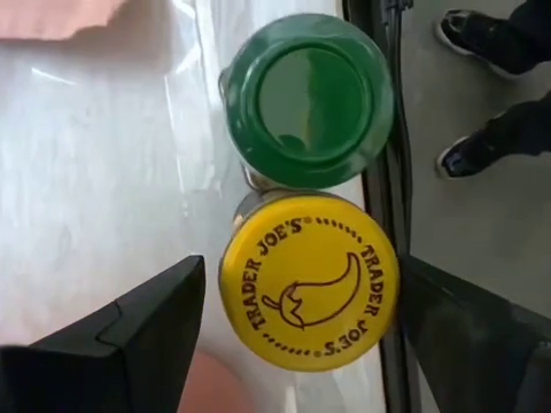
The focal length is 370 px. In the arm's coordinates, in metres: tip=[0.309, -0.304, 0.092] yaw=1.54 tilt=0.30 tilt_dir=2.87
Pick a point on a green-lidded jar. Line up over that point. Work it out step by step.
Green-lidded jar: pixel (304, 82)
Where the gripper would land: (304, 274)
Error right in the picture ≈ -0.002 m
Error up in the picture ≈ 0.053 m
Picture right, in the arm's axes = (cos(yaw), sin(yaw)) = (cos(1.54), sin(1.54)) = (0.031, 1.000)
Picture up, in the arm's axes = (-sin(yaw), cos(yaw)) = (-1.000, 0.031)
Move = error right · picture right + error up · picture up = -0.002 · (0.031, 1.000) + 0.053 · (-1.000, 0.031) = (-0.053, 0.000) m
New position = tip + move = (0.309, -0.304) + (-0.053, 0.000) = (0.256, -0.304) m
Length of the move = √((-0.053)² + 0.000²) = 0.053 m
Already lined up (within 0.02 m)? 0.053 ≥ 0.02, so no
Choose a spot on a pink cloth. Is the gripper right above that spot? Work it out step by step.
Pink cloth: pixel (0, 18)
Where the gripper would land: (304, 274)
Error right in the picture ≈ -0.132 m
Error up in the picture ≈ 0.108 m
Picture right, in the arm's axes = (cos(yaw), sin(yaw)) = (cos(1.54), sin(1.54)) = (0.031, 1.000)
Picture up, in the arm's axes = (-sin(yaw), cos(yaw)) = (-1.000, 0.031)
Move = error right · picture right + error up · picture up = -0.132 · (0.031, 1.000) + 0.108 · (-1.000, 0.031) = (-0.112, -0.129) m
New position = tip + move = (0.309, -0.304) + (-0.112, -0.129) = (0.197, -0.433) m
Length of the move = √((-0.112)² + (-0.129)²) = 0.171 m
Lined up (within 0.02 m)? 0.171 ≥ 0.02, so no
